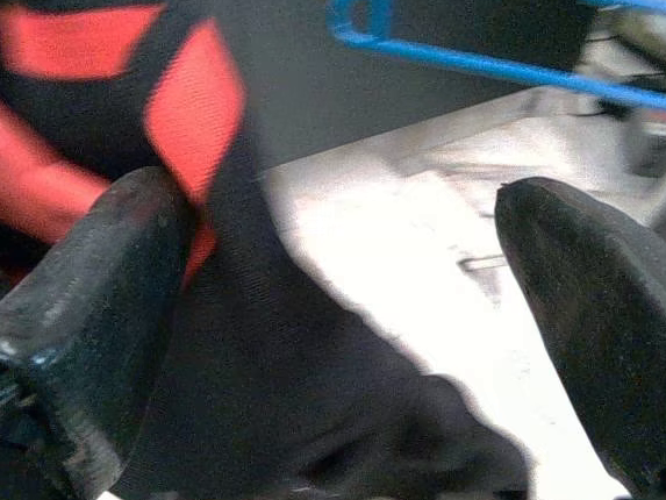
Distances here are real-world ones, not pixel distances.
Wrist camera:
The distance from the spot at [394, 280] to the spot at [133, 83] is 34.1 inches.
From where the picture was taken, the spot at [394, 280] is about 36.7 inches away.
Checking the spot at [107, 400] against the spot at [407, 235], the farther from the camera turns out to be the spot at [407, 235].
Measured point to point, the spot at [407, 235] and the spot at [600, 206] are 35.8 inches apart.
Looking at the spot at [649, 299] and the spot at [121, 76], what sits nearer the lens is the spot at [649, 299].
From the viewpoint of this photo, the spot at [600, 206] is 3.0 inches away.
